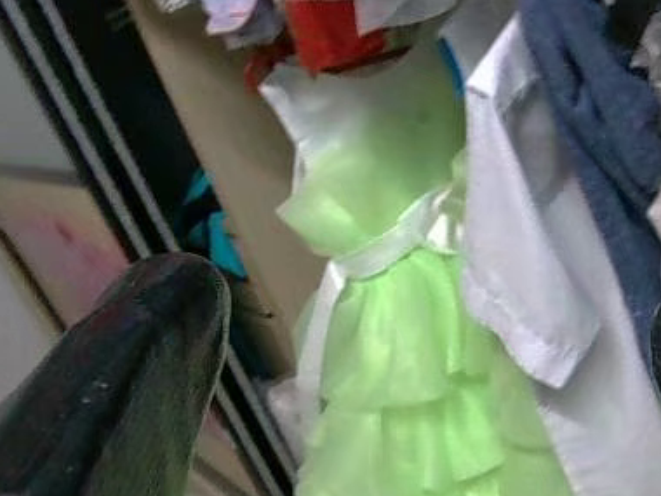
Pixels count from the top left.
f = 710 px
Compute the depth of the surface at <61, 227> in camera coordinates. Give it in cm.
108 cm
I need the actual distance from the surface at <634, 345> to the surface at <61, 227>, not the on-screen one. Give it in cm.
86 cm
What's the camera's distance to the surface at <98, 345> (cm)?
7 cm
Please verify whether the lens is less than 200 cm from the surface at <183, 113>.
yep
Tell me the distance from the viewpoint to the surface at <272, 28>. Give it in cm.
59 cm
